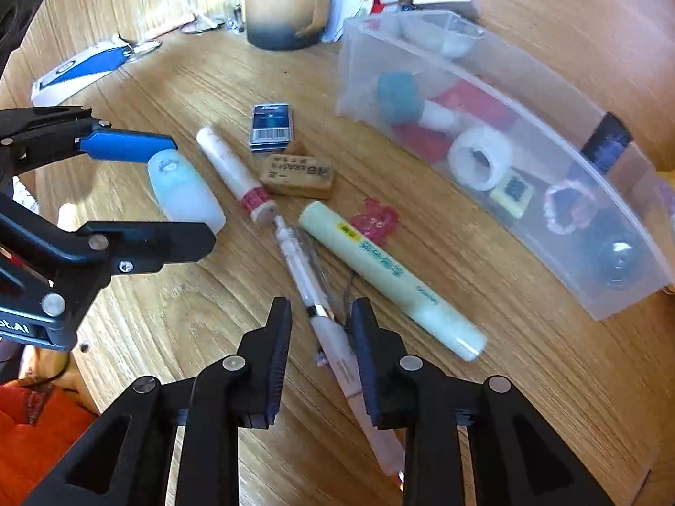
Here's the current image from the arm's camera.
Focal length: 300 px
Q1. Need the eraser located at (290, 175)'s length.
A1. 1.6 inches

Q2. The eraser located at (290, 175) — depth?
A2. 6.4 inches

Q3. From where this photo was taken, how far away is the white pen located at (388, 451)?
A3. 3.6 inches

